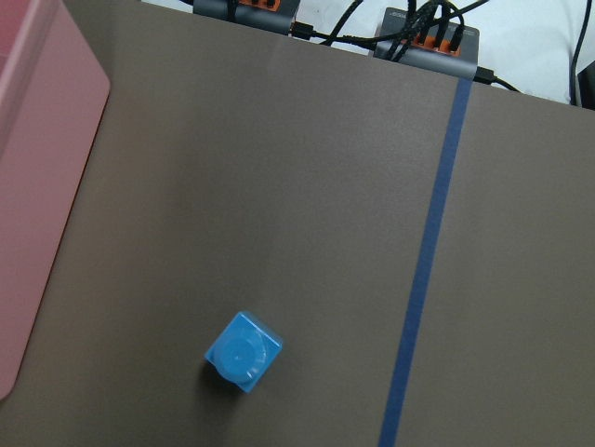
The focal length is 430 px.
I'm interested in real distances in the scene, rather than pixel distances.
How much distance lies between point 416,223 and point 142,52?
8.99 inches

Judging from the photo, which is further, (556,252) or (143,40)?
(143,40)

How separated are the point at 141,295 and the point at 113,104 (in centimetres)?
13.4

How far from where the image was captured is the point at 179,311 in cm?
27.5

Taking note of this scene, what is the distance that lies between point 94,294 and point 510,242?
276 mm

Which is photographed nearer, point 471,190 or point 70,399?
point 70,399

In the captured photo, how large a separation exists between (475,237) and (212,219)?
0.177 metres

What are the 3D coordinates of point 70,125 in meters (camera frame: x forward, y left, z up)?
(0.254, 0.135, 0.057)

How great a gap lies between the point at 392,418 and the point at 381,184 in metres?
0.150

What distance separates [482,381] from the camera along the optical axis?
271 mm

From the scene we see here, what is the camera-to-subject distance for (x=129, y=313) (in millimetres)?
274

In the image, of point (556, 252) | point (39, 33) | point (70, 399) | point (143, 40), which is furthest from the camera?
point (143, 40)

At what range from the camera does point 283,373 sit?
0.270 metres

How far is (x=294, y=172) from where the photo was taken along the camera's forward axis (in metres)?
0.295

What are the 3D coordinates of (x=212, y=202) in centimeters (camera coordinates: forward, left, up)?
(28.9, 5.8, 1.3)

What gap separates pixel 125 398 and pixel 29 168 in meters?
0.146

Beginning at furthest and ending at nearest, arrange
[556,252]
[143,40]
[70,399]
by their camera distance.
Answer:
[143,40] → [556,252] → [70,399]

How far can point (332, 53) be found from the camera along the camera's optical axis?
31.2 cm

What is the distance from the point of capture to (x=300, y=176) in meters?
0.294

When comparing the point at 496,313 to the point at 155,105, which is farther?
the point at 155,105

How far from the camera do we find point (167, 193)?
0.290 metres

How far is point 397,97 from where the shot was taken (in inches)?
12.06

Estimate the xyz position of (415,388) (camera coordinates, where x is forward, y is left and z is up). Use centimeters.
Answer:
(27.0, -7.3, -10.4)
